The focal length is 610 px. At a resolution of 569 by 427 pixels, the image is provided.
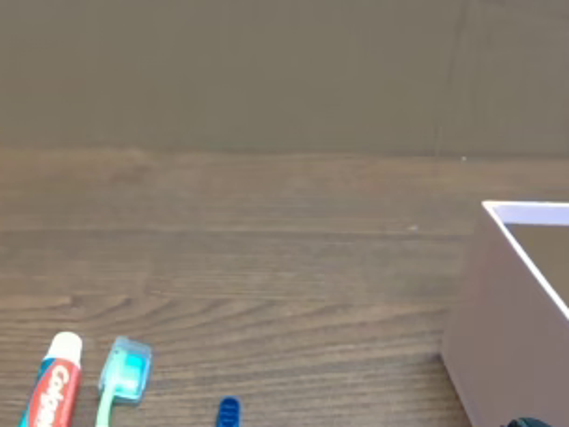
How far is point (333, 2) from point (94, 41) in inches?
8.69

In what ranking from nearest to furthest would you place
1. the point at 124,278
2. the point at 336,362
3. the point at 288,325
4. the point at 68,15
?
the point at 336,362, the point at 288,325, the point at 124,278, the point at 68,15

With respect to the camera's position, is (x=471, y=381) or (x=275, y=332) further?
(x=275, y=332)

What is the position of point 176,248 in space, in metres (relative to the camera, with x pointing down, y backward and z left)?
(0.027, -0.452, 0.082)

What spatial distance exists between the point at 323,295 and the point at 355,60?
266 mm

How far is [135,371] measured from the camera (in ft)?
1.056

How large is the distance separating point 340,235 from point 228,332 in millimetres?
151

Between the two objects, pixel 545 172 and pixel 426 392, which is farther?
pixel 545 172

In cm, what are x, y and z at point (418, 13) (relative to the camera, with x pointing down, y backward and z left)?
(-18.1, -57.3, -12.0)

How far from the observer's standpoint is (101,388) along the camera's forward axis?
312mm

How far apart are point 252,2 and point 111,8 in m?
0.128

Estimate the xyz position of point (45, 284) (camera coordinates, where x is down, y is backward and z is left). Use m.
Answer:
(0.048, -0.396, 0.163)

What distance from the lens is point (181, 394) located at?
0.325 metres

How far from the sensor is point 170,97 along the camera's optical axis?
583 millimetres

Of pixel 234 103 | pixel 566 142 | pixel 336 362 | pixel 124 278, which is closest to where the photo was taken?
pixel 336 362

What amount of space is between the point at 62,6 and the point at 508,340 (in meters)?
0.455

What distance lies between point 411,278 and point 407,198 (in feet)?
0.417

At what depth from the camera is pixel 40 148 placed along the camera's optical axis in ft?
1.934

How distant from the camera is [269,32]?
1.851ft

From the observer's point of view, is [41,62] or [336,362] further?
[41,62]

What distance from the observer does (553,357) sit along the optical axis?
26.4 centimetres

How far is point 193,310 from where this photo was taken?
38.8 centimetres

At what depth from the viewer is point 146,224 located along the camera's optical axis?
478 millimetres
